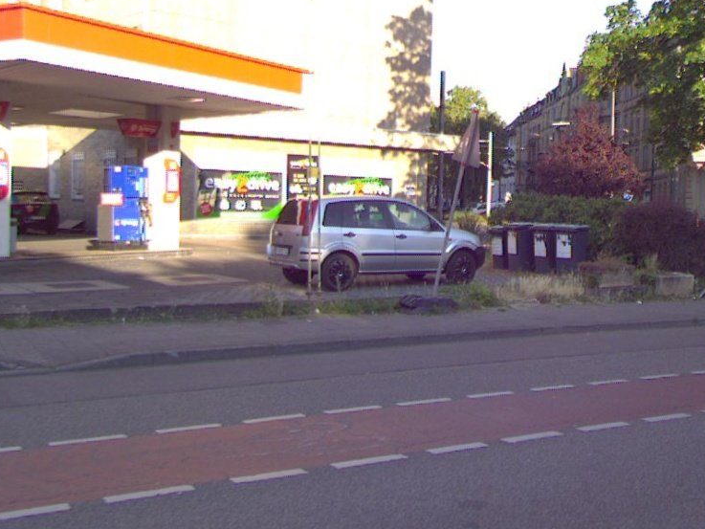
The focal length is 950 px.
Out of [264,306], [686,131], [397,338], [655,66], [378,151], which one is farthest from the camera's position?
[378,151]

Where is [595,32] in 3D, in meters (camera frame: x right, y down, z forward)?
(6.77, -6.23, 25.69)

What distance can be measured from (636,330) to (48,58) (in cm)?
1081

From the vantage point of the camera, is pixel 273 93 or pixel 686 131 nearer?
pixel 273 93

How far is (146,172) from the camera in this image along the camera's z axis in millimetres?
23486

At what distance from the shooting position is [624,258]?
55.0 ft

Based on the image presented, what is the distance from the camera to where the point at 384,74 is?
37561mm

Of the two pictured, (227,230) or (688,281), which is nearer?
(688,281)

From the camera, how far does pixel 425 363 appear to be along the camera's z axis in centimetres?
1023

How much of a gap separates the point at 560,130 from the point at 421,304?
42.9ft

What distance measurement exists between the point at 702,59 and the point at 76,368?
1908 cm

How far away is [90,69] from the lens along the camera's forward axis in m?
17.7

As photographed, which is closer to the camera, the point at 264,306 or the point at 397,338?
the point at 397,338

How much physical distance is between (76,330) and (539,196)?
13.7 meters

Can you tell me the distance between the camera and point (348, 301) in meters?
13.8

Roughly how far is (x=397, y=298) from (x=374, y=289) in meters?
1.62

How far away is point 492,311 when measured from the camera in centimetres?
1401

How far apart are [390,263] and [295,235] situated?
1728 mm

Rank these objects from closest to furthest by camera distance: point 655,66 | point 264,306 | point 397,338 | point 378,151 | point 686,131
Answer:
point 397,338, point 264,306, point 655,66, point 686,131, point 378,151

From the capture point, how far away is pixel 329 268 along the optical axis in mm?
15558

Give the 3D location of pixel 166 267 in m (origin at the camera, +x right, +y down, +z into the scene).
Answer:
(-3.76, 0.03, 19.99)

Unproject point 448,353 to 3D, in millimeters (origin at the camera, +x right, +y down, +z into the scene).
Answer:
(1116, 979, 10919)

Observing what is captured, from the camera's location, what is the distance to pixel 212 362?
10.5 m
